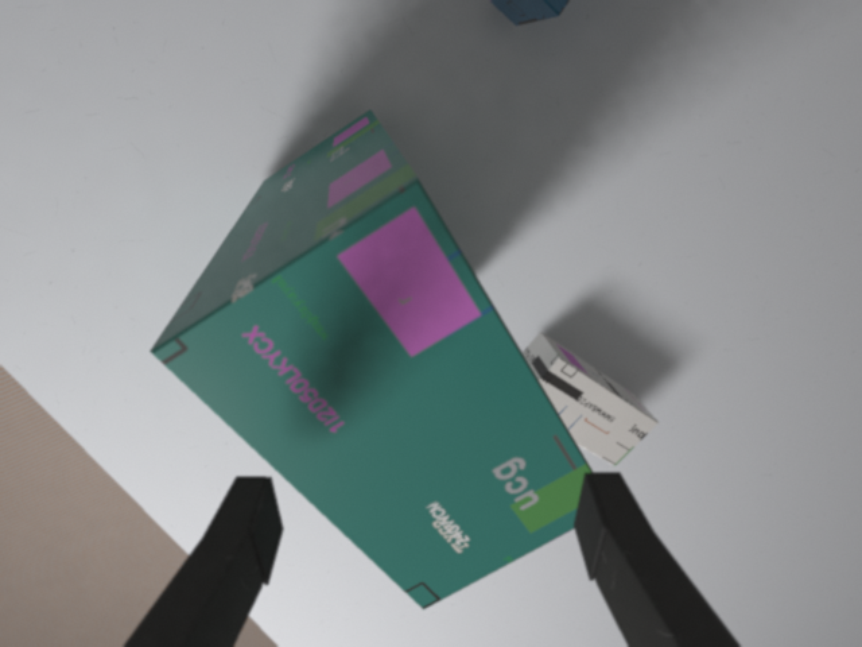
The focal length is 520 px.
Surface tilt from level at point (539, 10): 90°
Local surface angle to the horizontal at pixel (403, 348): 0°
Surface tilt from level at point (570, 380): 0°
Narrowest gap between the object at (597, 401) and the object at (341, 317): 6.8 cm
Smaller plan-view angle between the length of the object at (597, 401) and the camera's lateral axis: 37°
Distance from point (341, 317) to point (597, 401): 28.4 cm
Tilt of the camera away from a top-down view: 28°
